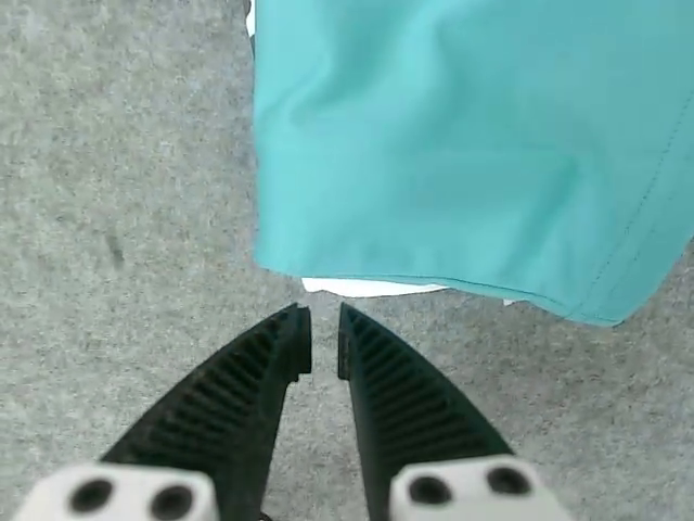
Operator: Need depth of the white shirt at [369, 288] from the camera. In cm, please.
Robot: The depth is 19.1 cm.
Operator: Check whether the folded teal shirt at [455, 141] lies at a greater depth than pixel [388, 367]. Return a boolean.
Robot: True
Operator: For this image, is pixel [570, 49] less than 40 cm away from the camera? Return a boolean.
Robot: True
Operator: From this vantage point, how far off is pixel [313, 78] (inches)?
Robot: About 6.2 in from the camera.
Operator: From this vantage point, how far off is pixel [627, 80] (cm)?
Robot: It's roughly 17.3 cm from the lens.
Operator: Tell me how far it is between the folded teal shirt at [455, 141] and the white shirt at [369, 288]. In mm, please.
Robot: 63 mm or so.
